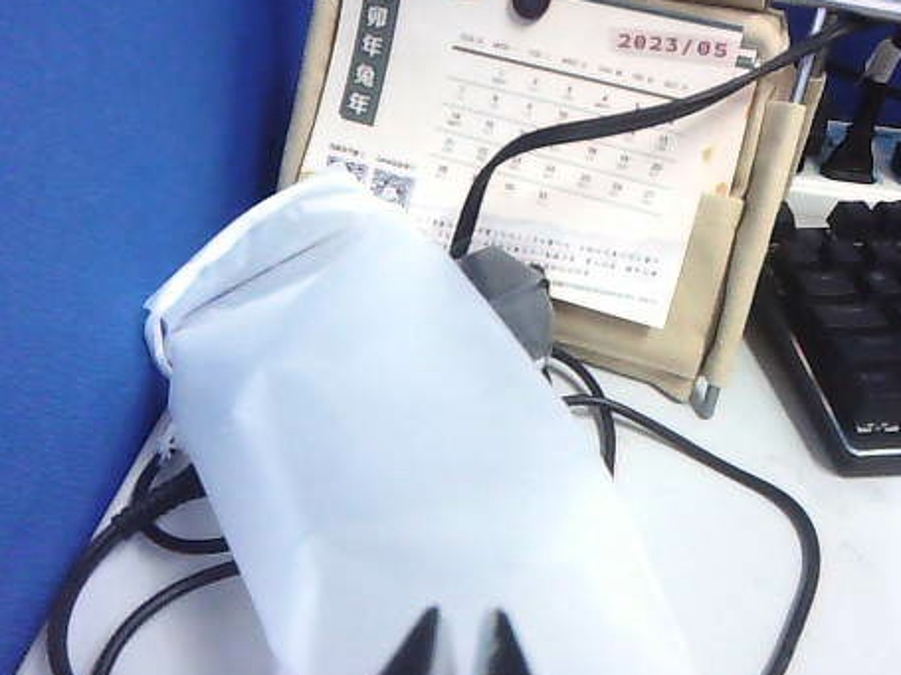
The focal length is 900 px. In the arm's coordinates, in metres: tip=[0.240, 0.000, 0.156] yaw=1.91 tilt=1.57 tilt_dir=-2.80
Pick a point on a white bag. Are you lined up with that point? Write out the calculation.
White bag: pixel (397, 460)
Where the gripper would land if lowered straight down: below the picture
Gap right in the picture ≈ -0.027 m
Gap up in the picture ≈ 0.112 m
Picture right, in the arm's axes = (cos(yaw), sin(yaw)) = (cos(1.91), sin(1.91)) = (-0.333, 0.943)
Picture up, in the arm's axes = (-sin(yaw), cos(yaw)) = (-0.943, -0.333)
Move = gap right × picture right + gap up × picture up = -0.027 × (-0.333, 0.943) + 0.112 × (-0.943, -0.333) = (-0.097, -0.063) m
New position = tip + move = (0.240, 0.000) + (-0.097, -0.063) = (0.143, -0.063) m
Length of the move = √((-0.097)² + (-0.063)²) = 0.116 m
Lined up (within 0.02 m)? 0.116 ≥ 0.02, so no
